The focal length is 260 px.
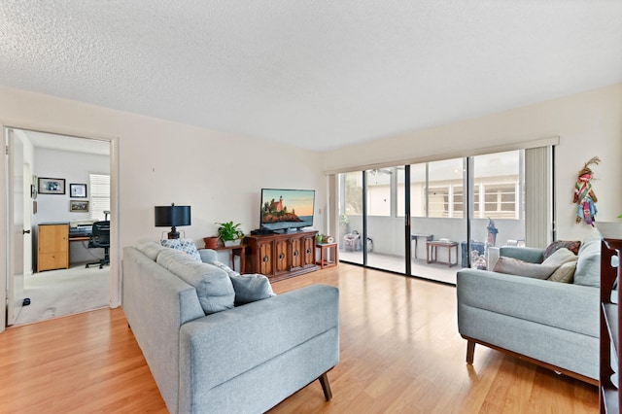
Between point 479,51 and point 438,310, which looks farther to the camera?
point 438,310

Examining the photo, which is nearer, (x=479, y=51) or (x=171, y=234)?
(x=479, y=51)

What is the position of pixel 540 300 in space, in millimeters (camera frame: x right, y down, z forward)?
(1504, 614, 1720)

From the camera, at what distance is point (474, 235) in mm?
3834

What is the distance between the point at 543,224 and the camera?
9.95 ft

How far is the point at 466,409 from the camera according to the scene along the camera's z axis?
5.13ft

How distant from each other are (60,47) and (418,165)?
438 cm

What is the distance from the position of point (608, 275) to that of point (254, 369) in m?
1.58

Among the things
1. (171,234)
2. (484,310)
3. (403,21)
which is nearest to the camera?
(403,21)

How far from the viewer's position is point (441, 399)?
1644 mm

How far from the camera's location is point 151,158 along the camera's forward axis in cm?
348

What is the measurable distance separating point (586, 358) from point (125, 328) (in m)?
3.69

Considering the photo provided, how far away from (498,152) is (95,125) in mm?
4928

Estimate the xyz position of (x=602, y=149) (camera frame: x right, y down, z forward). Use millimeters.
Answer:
(2984, -593, 2693)

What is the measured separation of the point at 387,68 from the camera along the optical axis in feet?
7.27

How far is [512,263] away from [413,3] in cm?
194

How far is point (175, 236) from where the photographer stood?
128 inches

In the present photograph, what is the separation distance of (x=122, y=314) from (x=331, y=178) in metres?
4.10

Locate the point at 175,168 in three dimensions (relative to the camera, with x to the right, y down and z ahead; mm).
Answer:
(-1901, -538, 3684)

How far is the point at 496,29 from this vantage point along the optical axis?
175cm

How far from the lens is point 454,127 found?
376cm

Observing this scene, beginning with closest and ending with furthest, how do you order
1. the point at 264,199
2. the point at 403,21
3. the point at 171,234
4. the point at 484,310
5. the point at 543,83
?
the point at 403,21
the point at 484,310
the point at 543,83
the point at 171,234
the point at 264,199
